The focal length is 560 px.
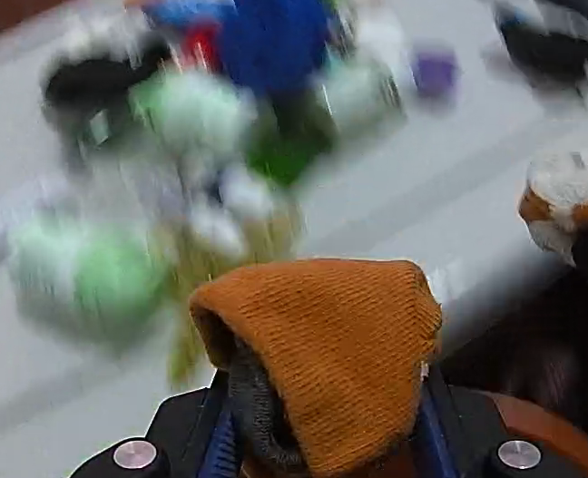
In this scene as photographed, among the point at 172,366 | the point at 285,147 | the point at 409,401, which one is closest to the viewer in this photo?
the point at 409,401

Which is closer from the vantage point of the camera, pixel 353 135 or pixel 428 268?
pixel 428 268

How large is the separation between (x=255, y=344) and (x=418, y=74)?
305 mm

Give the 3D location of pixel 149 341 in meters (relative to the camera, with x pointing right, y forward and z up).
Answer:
(-0.075, 0.278, -0.053)

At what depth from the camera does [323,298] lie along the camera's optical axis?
104 millimetres

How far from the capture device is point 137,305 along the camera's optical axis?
10.36 inches

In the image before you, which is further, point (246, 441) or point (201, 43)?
point (201, 43)

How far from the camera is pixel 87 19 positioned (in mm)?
460

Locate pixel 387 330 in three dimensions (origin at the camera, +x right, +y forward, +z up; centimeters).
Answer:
(1.8, 10.5, -1.8)

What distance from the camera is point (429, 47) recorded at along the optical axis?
39.6 cm

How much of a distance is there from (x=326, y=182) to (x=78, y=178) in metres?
0.168

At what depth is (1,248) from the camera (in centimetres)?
32.8

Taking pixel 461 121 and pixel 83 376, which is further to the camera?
pixel 461 121

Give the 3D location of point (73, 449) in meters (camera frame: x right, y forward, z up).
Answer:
(-0.109, 0.244, -0.103)

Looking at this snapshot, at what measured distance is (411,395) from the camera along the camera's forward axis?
10.1cm

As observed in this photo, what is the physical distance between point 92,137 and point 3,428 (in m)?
0.203

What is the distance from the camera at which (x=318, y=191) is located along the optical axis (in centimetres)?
32.4

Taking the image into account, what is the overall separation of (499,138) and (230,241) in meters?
0.181

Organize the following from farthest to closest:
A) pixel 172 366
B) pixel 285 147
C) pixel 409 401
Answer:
pixel 285 147, pixel 172 366, pixel 409 401

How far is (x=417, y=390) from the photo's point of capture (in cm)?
10.2

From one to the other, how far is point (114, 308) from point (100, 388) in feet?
0.143

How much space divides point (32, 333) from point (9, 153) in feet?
0.544

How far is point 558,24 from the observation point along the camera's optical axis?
39.2cm
